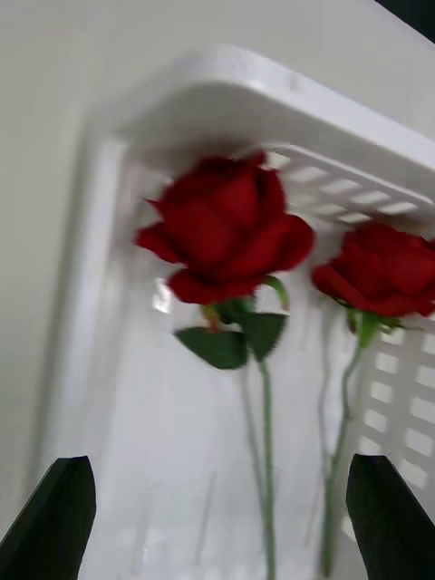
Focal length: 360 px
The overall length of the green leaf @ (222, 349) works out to 4.5cm.
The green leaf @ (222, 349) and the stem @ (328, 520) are 20.1cm apart.
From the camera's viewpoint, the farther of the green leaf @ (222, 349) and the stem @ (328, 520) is the stem.
